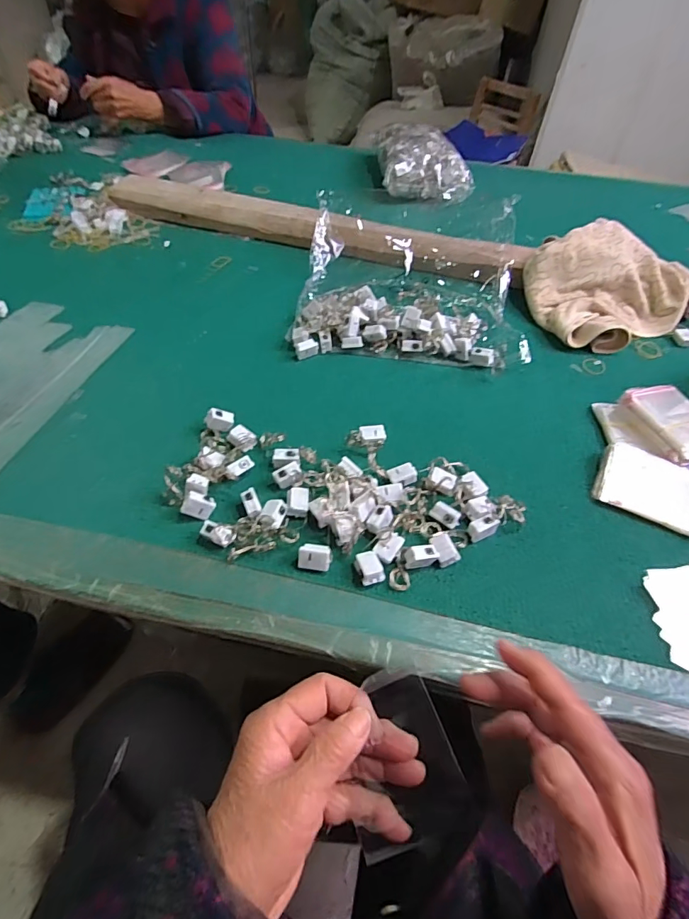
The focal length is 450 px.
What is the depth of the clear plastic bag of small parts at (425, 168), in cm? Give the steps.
Edge pixels: (378, 165), (467, 165)
Real size ≈ 18.7 cm
Size in pixels = 467 - 378 = 89 px
Distance from the camera = focal length · real size / size in pixels = 450 · 18.7 / 89 = 94.6 cm
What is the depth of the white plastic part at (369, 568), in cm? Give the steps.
Edge pixels: (363, 552), (376, 584)
Real size ≈ 3.1 cm
Size in pixels = √((376 - 363)² + (584 - 552)²) = 35 px
Distance from the camera = focal length · real size / size in pixels = 450 · 3.1 / 35 = 39.9 cm
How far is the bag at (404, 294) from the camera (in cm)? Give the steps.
Edge pixels: (298, 295), (532, 355)
Real size ≈ 35.5 cm
Size in pixels = √((532 - 298)² + (355 - 295)²) = 242 px
Distance from the camera = focal length · real size / size in pixels = 450 · 35.5 / 242 = 66.0 cm
